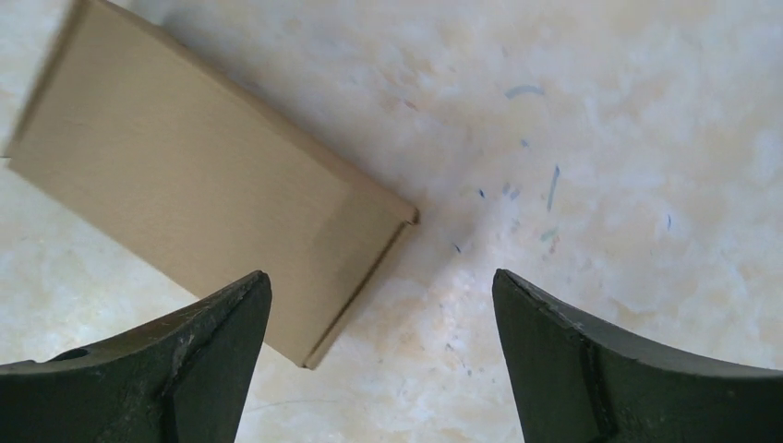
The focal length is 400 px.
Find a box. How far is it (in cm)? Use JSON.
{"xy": [180, 165], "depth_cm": 18.2}
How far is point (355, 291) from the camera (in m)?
0.184
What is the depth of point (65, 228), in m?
0.250
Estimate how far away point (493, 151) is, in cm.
22.0
